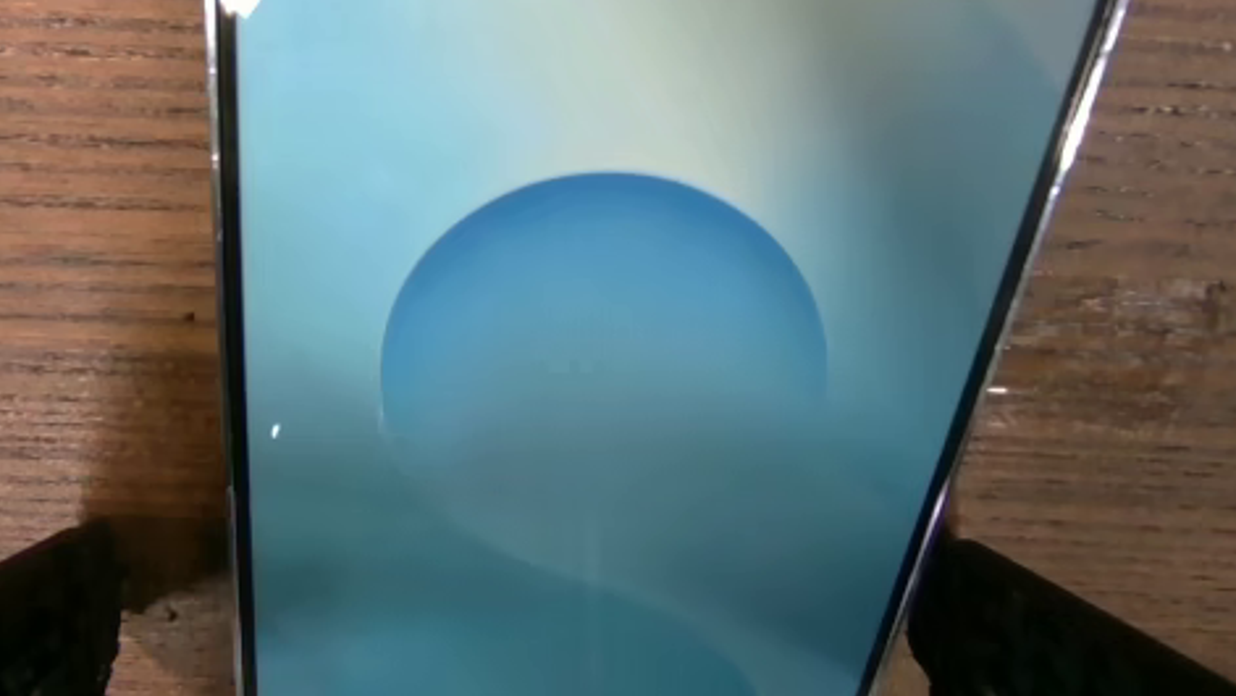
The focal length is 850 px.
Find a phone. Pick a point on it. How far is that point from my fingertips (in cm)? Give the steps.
Where the fingertips would meet: at (523, 580), depth ≈ 9.5 cm
Phone: at (654, 77), depth ≈ 7.0 cm
Forward = object depth - fingertip depth = 7.0 - 9.5 = -2.5 cm
Right of the fingertips ≈ 1.1 cm
Down from the fingertips ≈ -5.0 cm
Straight-line distance = sqrt(forward^2 + right^2 + down^2) = sqrt((-2.5)^2 + 1.1^2 + (-5.0)^2) = 5.7 cm
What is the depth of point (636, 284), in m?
0.076
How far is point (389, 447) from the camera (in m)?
0.083
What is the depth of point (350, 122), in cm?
7.1
